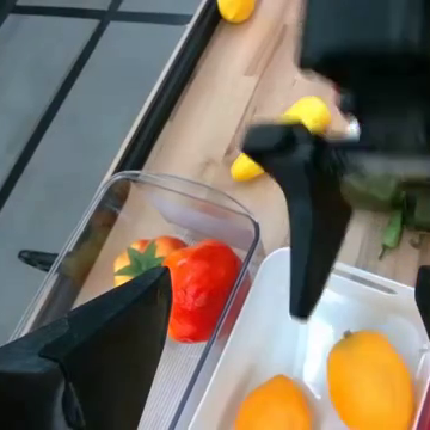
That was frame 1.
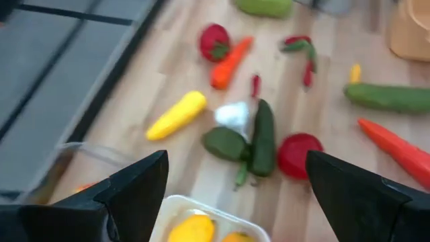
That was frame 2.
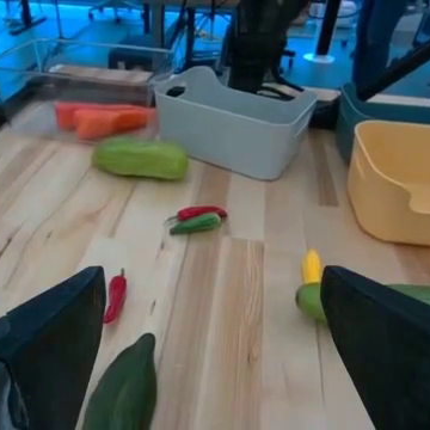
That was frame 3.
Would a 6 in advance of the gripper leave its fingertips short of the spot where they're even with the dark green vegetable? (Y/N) Y
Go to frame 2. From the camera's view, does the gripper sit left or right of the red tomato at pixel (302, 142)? Left
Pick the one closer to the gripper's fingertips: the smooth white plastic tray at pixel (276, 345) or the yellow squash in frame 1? The yellow squash
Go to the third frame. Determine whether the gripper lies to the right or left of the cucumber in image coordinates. Right
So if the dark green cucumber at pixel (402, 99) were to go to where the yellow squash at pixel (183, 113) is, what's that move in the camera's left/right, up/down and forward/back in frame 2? Left by 13.7 in, then down by 0.8 in, then forward by 1.1 in
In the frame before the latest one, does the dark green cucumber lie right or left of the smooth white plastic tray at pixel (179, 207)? Right
